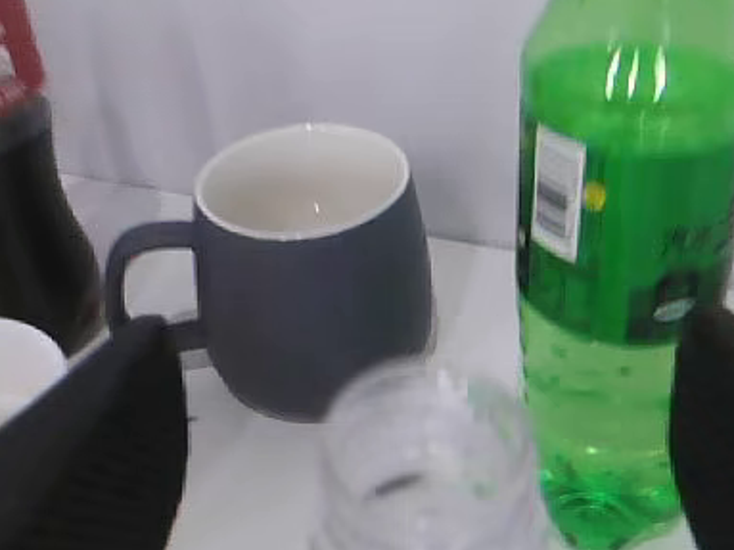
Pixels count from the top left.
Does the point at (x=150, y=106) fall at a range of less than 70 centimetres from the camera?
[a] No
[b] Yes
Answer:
[b] Yes
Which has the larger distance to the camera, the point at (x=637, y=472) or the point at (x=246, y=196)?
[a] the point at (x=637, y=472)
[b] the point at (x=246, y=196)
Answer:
[b] the point at (x=246, y=196)
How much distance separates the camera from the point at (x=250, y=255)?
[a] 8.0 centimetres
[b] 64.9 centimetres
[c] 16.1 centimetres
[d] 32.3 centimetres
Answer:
[d] 32.3 centimetres
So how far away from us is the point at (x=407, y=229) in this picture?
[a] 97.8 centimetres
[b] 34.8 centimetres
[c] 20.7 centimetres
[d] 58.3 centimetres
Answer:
[b] 34.8 centimetres
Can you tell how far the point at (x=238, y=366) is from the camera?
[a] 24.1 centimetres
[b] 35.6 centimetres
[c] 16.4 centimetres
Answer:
[b] 35.6 centimetres
